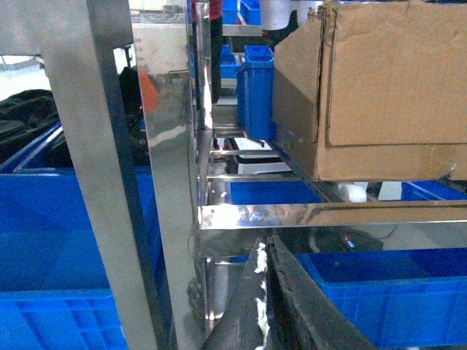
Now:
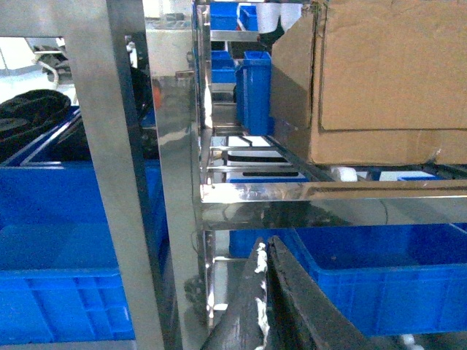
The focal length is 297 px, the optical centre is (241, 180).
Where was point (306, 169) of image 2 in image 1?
[311, 182]
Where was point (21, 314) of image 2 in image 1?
[12, 336]
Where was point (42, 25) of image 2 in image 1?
[17, 43]
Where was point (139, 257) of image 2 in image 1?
[133, 284]
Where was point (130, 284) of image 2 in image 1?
[125, 310]
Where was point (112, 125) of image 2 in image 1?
[100, 151]
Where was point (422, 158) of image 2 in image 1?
[436, 174]
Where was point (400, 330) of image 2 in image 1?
[406, 343]
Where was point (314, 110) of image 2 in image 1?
[321, 124]
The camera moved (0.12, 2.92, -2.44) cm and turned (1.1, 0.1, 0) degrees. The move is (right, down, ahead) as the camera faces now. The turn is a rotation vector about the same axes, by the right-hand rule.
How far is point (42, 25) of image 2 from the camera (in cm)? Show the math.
Match in image 1: (17, 43)
Lens distortion: small
Without the rotation = (17, 43) rotated by (-1.1, -0.1, 0) degrees = (18, 50)
Disparity in y = 50 - 25 = 25 px
Pixels from centre = 50 - 180 = -130 px
Depth = (focal length · move down - pixels from centre · move ahead) / disparity = (297 · 2.92 - (-130) · (-2.44)) / 25 = (867.24 - 317.2) / 25 = 550.04 / 25 = 22.0 cm
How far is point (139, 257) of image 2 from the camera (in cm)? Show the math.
Match in image 1: (133, 284)
Lens distortion: small
Without the rotation = (133, 284) rotated by (-1.1, -0.1, 0) degrees = (132, 291)
Disparity in y = 291 - 257 = 34 px
Pixels from centre = 291 - 180 = 111 px
Depth = (focal length · move down - pixels from centre · move ahead) / disparity = (297 · 2.92 - 111 · (-2.44)) / 34 = (867.24 - (-270.84)) / 34 = 1138.08 / 34 = 33.5 cm
